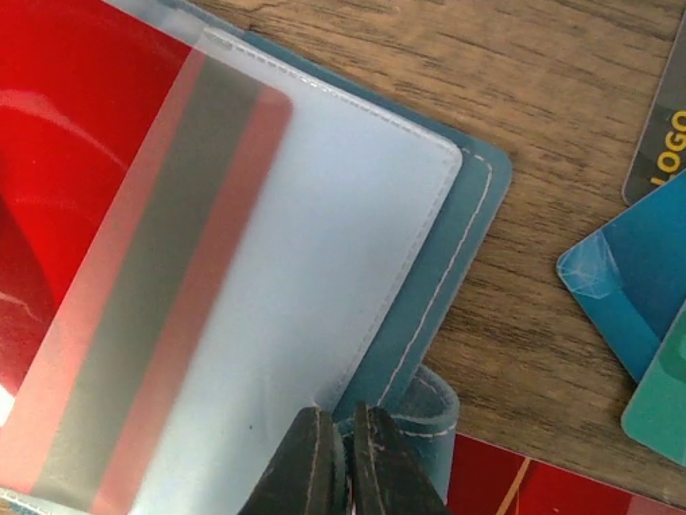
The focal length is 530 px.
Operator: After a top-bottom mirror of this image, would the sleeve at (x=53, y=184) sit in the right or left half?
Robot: left
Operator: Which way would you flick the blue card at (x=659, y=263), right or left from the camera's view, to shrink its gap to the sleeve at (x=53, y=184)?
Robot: left
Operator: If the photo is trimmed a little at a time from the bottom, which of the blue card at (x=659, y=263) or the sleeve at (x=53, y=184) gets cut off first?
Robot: the blue card
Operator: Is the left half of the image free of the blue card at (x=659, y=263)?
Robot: yes
